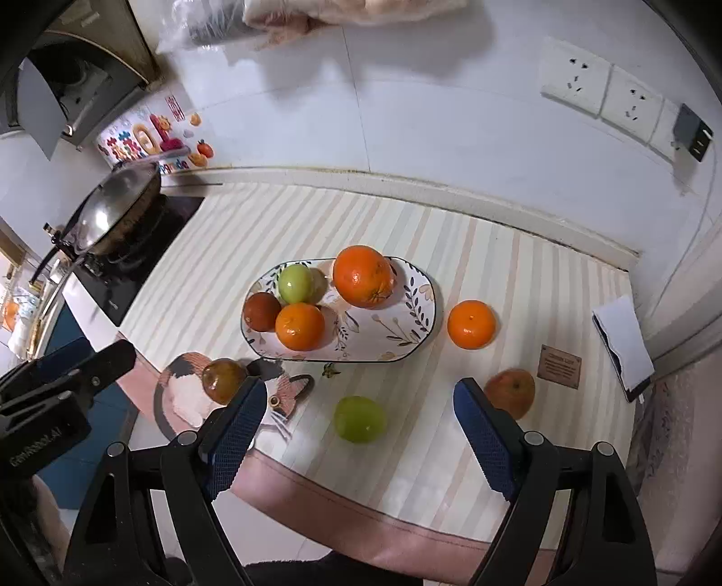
### Along the viewing direction, how far away is the spot at pixel [153, 407]? Use centimetres.
~36.2cm

### Along the viewing direction, how far away is the spot at pixel [397, 524]? Use centimetres.
~25.0cm

### Along the viewing direction, how far away is the spot at pixel [579, 199]? Use centimetres.
~31.5cm

### Along the viewing direction, how far away is the spot at pixel [416, 467]? Use centimetres.
~28.3cm

### Along the viewing direction, how far away is the spot at pixel [186, 283]? Use centimetres.
~47.8cm

